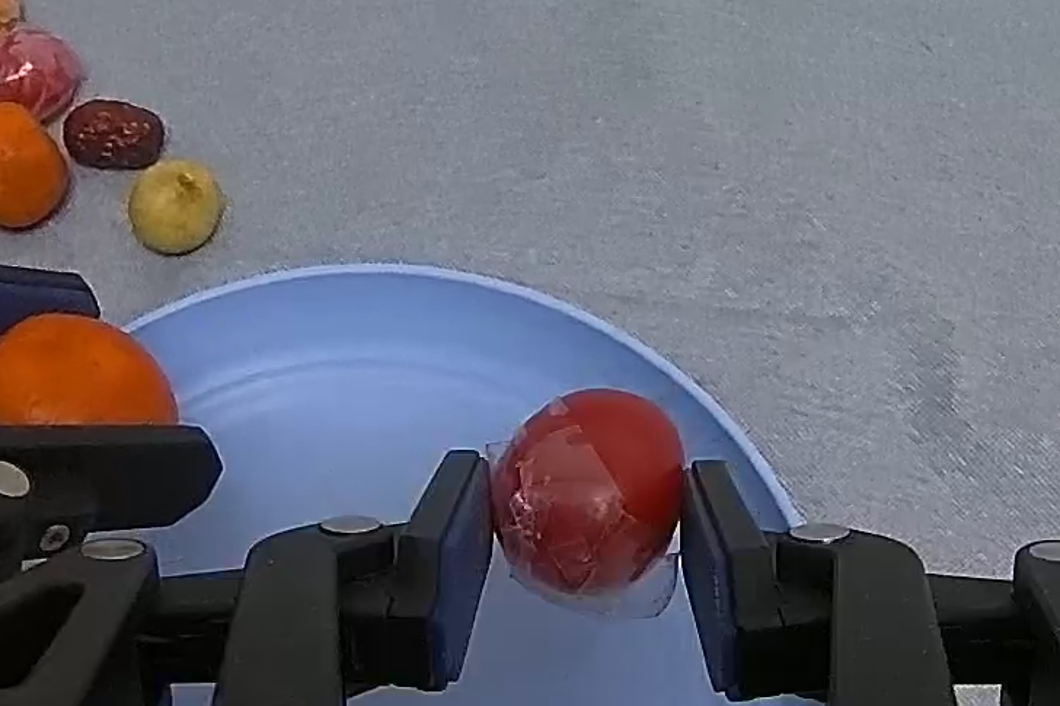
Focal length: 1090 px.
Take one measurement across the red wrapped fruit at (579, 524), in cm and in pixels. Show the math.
Actual span ≈ 3.0 cm
Edge pixels: (565, 599), (606, 389)
Apparent span = √((606 − 565)² + (599 − 389)²) = 214 px
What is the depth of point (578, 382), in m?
0.25
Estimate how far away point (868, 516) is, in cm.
24.2
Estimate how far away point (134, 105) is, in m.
0.32
